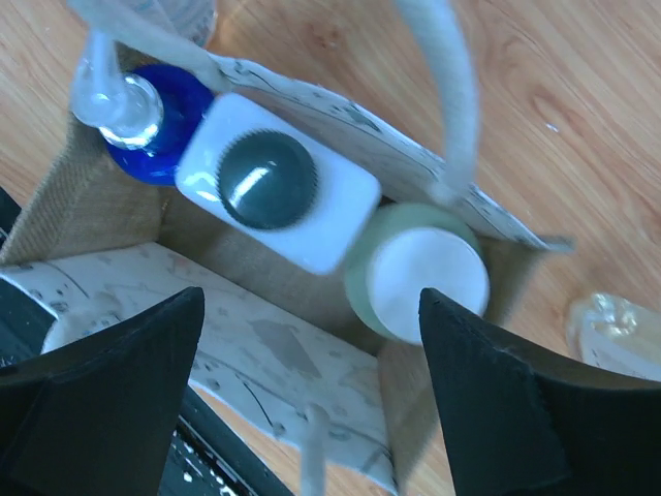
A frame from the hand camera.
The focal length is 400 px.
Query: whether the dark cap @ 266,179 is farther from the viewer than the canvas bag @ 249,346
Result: nope
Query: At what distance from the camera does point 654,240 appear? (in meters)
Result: about 0.305 m
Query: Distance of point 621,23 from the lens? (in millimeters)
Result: about 293 mm
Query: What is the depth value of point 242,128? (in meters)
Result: about 0.151 m
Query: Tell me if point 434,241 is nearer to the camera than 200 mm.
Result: yep
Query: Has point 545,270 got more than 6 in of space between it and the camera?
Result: yep
